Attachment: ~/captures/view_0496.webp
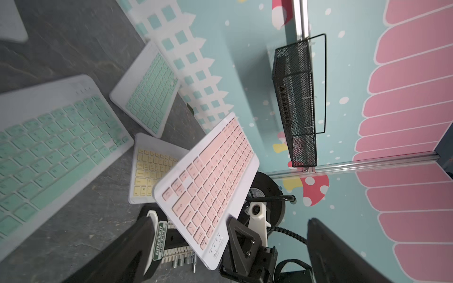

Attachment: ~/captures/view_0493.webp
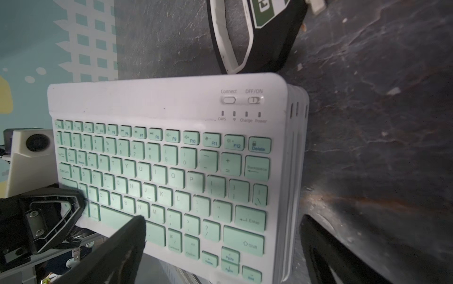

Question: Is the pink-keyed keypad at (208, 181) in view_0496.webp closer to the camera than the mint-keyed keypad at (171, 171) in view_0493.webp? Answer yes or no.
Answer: No.

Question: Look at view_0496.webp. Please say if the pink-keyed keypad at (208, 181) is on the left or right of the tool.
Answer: Left.

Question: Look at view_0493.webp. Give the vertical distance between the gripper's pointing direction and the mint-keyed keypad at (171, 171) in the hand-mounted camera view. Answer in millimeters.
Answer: Up by 11 mm.

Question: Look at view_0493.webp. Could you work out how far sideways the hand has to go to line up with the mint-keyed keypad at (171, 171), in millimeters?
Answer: Left by 41 mm.

